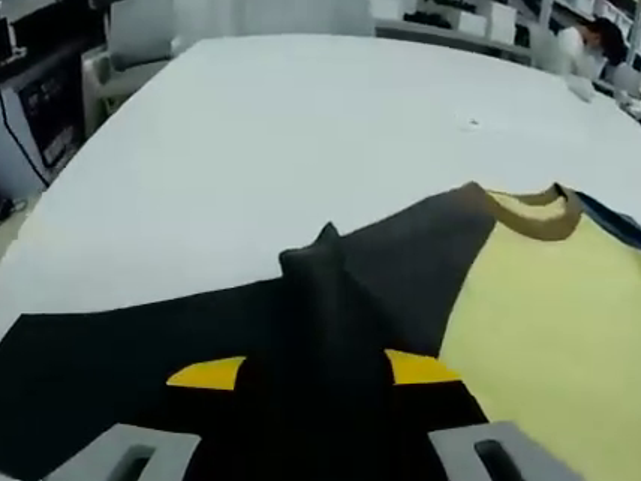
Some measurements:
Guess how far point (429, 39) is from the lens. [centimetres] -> 205.2 cm.
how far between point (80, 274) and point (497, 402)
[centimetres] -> 25.5 cm.
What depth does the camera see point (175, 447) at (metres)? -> 0.057 m.
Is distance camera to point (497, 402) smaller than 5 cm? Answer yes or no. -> No.
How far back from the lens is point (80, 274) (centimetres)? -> 16.6 cm.
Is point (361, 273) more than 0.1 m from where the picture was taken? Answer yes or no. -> Yes.
